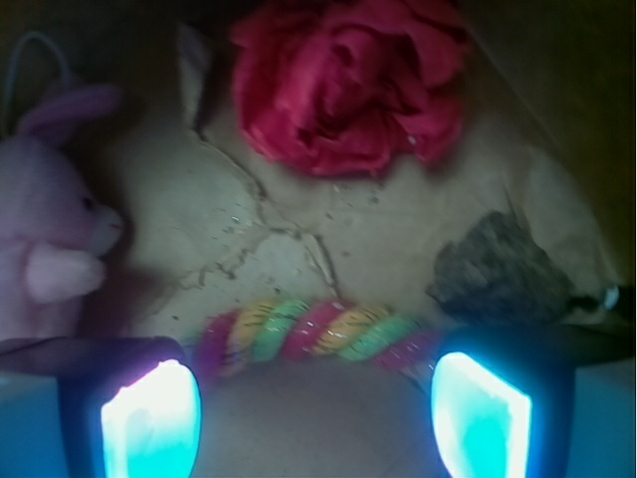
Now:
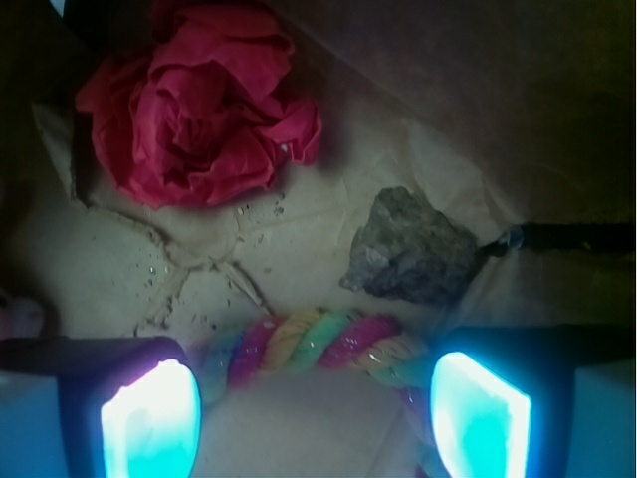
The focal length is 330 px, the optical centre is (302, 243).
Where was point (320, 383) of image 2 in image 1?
[364, 379]
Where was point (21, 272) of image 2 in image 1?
[109, 181]
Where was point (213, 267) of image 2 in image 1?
[296, 235]
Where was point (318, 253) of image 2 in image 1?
[401, 253]
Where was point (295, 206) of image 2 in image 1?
[390, 201]
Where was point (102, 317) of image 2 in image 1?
[175, 248]
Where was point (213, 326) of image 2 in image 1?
[277, 290]
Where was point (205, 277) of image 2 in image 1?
[284, 241]
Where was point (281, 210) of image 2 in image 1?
[376, 200]
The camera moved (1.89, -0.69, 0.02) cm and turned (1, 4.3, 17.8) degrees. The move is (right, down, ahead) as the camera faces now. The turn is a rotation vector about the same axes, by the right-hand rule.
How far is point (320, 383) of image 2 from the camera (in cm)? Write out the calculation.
Match in image 1: (364, 379)
Lens distortion: small
With the camera's turn undone = (364, 379) rotated by (-1, -4.3, -17.8) degrees = (378, 362)
Shift in x = 378 - 320 = 58 px
Pixels from centre = 378 - 302 = 76 px
Depth = (focal length * move right - pixels from centre * move ahead) / shift = (330 * 1.89 - 76 * 0.02) / 58 = (623.7 - 1.52) / 58 = 622.18 / 58 = 10.7 cm
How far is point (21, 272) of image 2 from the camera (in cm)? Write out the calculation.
Match in image 1: (109, 181)
Lens distortion: too large to triangulate
Depth: about 10.8 cm
